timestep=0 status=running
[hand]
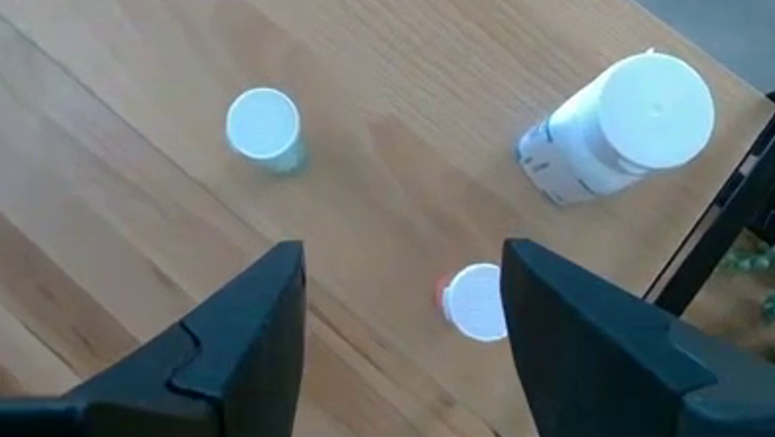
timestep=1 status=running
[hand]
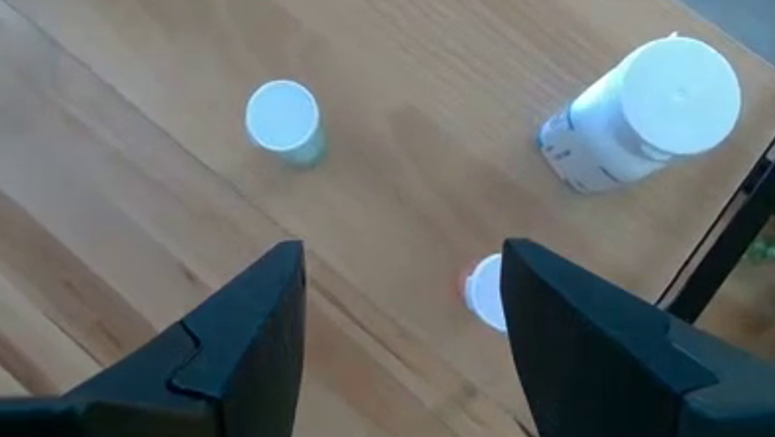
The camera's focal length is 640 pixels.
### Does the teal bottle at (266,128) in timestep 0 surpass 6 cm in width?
no

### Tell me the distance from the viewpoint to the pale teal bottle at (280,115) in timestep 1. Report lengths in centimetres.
23.0 cm

